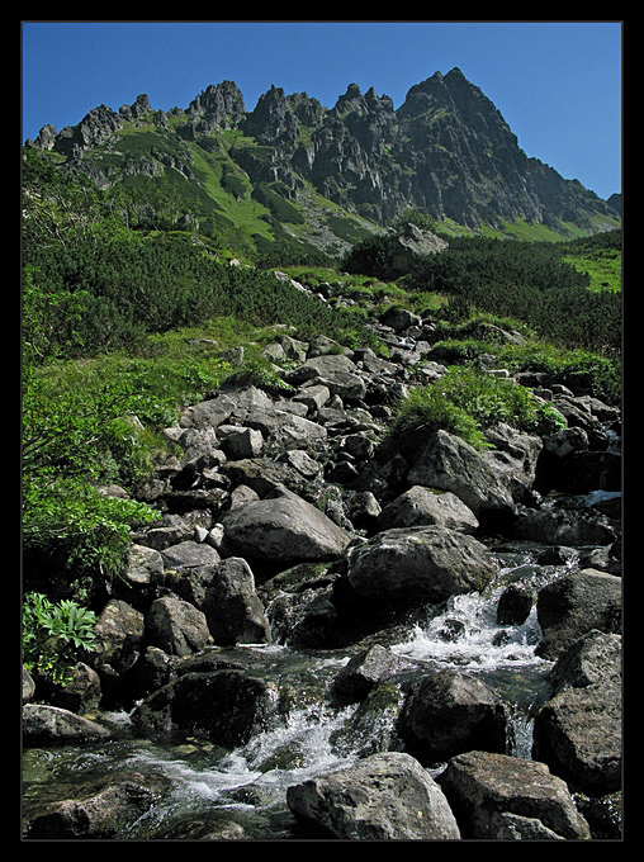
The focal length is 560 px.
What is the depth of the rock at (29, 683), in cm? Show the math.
Edges: (23, 666), (23, 705)
True size ≈ 35.3 cm
Size in the image = 705 - 666 = 39 px
Depth = focal length × true size / size in the image = 560 × 35.3 / 39 = 506.9 cm
